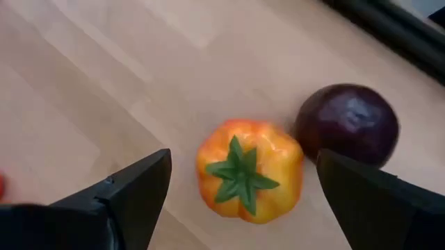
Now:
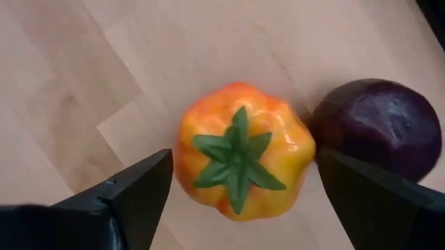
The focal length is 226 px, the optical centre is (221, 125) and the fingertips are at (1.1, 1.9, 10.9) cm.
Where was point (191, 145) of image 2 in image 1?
[206, 172]
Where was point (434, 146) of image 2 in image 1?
[389, 125]
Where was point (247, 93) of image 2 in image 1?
[235, 125]
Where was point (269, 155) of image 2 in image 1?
[264, 165]
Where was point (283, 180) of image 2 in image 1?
[280, 179]
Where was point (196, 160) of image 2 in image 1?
[212, 182]
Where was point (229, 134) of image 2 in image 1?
[230, 157]
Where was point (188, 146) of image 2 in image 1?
[204, 174]
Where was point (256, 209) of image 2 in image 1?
[267, 207]
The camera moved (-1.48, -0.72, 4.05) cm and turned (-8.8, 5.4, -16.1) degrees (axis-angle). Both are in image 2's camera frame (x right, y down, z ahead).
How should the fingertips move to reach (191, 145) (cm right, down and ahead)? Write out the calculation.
In image 1: (206, 172)
Lens distortion: small
Corrected for the turn = (206, 172) rotated by (8.8, -5.4, 16.1) degrees = (177, 129)
Shift in y = 129 - 145 = -16 px
Pixels from centre = 129 - 125 = 4 px
Depth = (focal length * move down - pixels from centre * move ahead) / shift = (226 * (-0.72) - 4 * 4.05) / (-16) = (-162.72 - 16.2) / (-16) = -178.92 / (-16) = 11.2 cm
Right of the camera = (x - centre x) * depth / focal length = (191 - 221) * 11.2 / 226 = -1.5 cm
Down from the camera = (y - centre y) * depth / focal length = (145 - 125) * 11.2 / 226 = 1.0 cm
From the fingertips = (right, down, depth) - fingertips = (-1.5, 1.0, 11.2) - (1.1, 1.9, 10.9) = (-2.6, -0.9, 0.3) cm
Between the fingers? maybe
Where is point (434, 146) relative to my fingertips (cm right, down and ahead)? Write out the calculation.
In image 1: (389, 125)
Lens distortion: small
Corrected for the turn = (389, 125) rotated by (8.8, -5.4, 16.1) degrees = (356, 133)
Shift in x = 356 - 434 = -78 px
Pixels from centre = 356 - 221 = 135 px
Depth = (focal length * move right - pixels from centre * move ahead) / shift = (226 * (-1.48) - 135 * 4.05) / (-78) = (-334.48 - 546.75) / (-78) = -881.23 / (-78) = 11.3 cm
Right of the camera ≈ 10.8 cm
Down from the camera ≈ 1.1 cm
From the fingertips = (right, down, depth) - fingertips = (10.8, 1.1, 11.3) - (1.1, 1.9, 10.9) = (9.7, -0.8, 0.4) cm
Between the fingers? no
